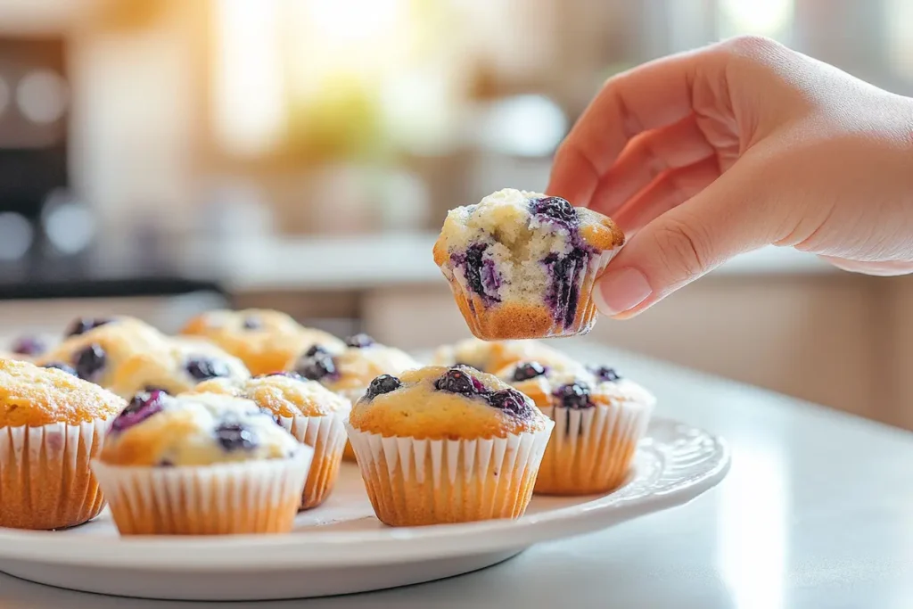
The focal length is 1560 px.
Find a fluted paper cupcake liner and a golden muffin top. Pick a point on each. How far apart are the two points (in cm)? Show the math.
Fluted paper cupcake liner: pixel (205, 496), depth ≈ 46.2 cm
Golden muffin top: pixel (193, 432), depth ≈ 46.9 cm
Gap in the image plane ≈ 1.9 cm
Depth gap = 46.9 − 46.2 = 0.7 cm
Distance = √(gap in the image plane² + depth gap²) = √(1.9² + 0.7²) = 2.0 cm
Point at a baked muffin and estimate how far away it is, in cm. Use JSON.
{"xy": [200, 467], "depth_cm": 46.1}
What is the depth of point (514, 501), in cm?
53.4
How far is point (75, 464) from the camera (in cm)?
52.9
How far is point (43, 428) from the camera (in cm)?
52.0
